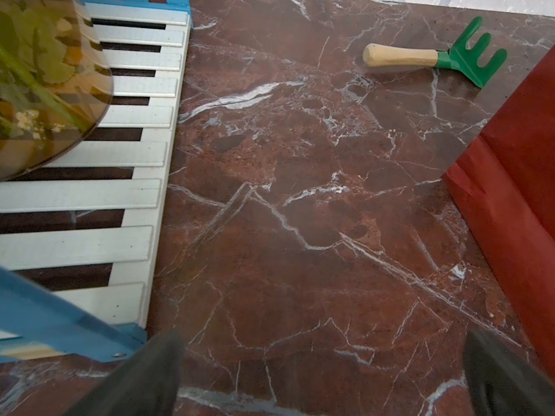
Needed: the hand-frame displacement taking the fingertips to the wooden handle. Answer in m.
right: 0.062 m; up: 0.055 m; forward: 0.268 m
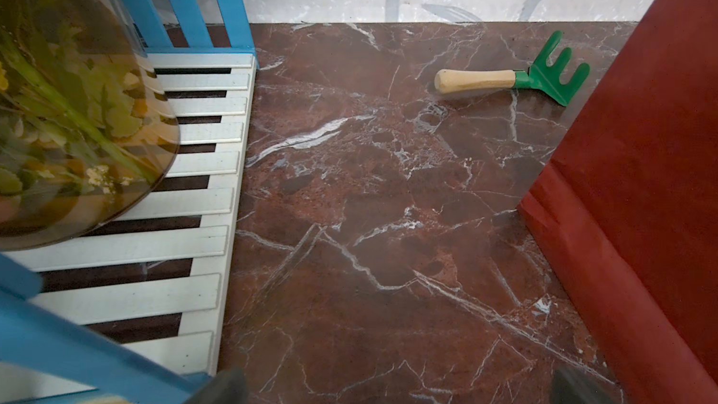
Needed: the hand-frame displacement taking the fingertips to the wooden handle. Answer in m.
right: 0.055 m; up: 0.046 m; forward: 0.274 m
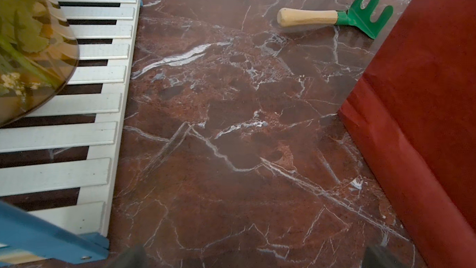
Needed: the hand-frame displacement taking the fingertips to the wooden handle. Answer in m.
right: 0.048 m; up: 0.075 m; forward: 0.266 m
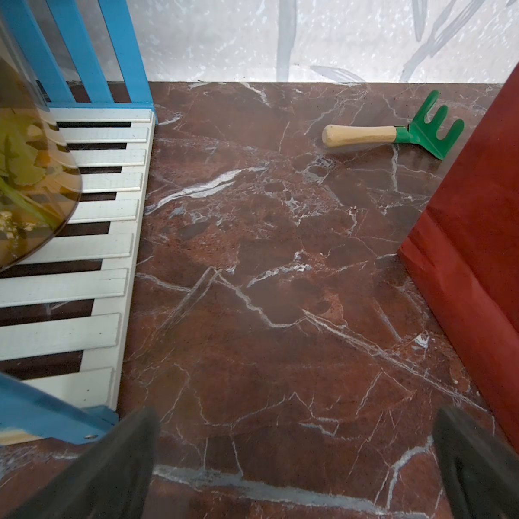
Needed: the hand-frame displacement taking the fingertips to the wooden handle. Answer in m.
right: 0.047 m; up: 0.056 m; forward: 0.271 m
